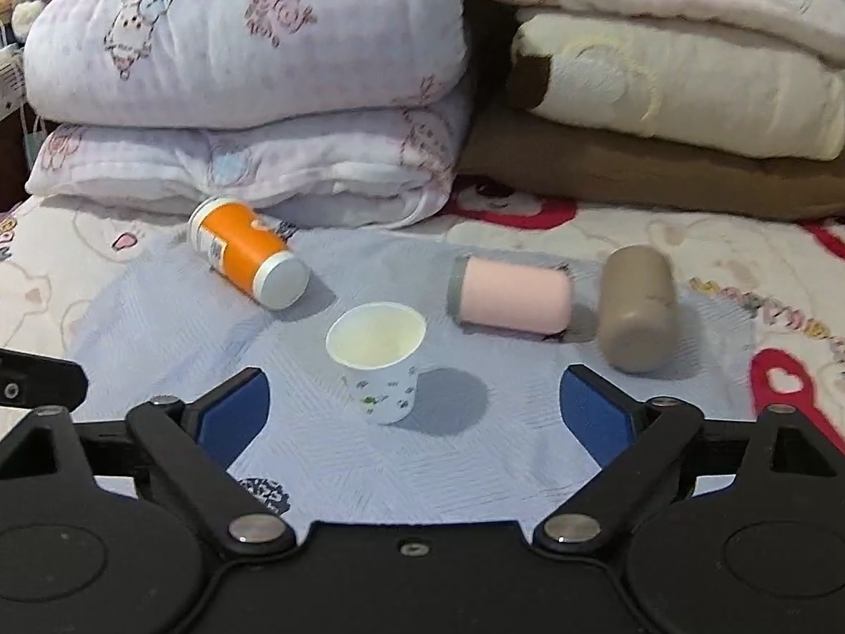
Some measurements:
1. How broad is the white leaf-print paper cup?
~66 mm
